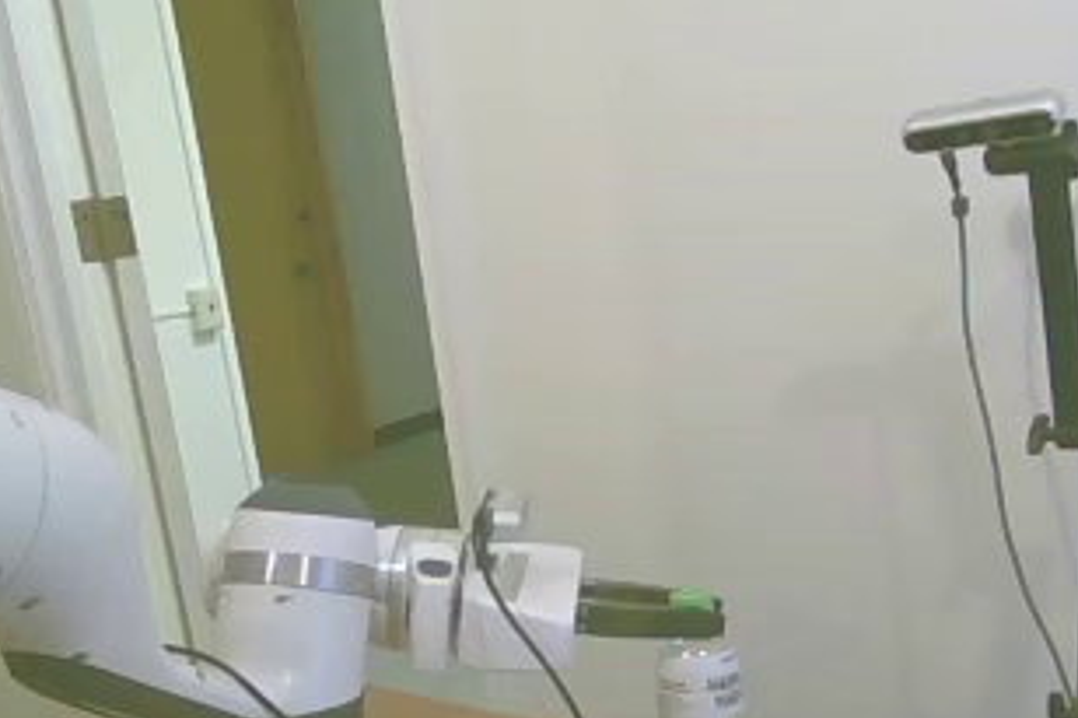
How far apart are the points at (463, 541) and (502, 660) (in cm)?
10.6
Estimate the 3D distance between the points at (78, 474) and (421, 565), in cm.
26.8
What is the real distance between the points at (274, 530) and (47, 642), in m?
0.177
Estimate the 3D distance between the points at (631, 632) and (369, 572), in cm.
18.6
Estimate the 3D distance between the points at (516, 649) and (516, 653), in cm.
0.2
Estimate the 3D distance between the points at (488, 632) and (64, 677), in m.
0.265
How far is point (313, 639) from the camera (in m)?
0.831
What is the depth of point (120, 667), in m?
0.726
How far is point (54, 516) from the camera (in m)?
0.670
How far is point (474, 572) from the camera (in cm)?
90.9
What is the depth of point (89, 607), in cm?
70.0
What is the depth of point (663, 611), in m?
0.930
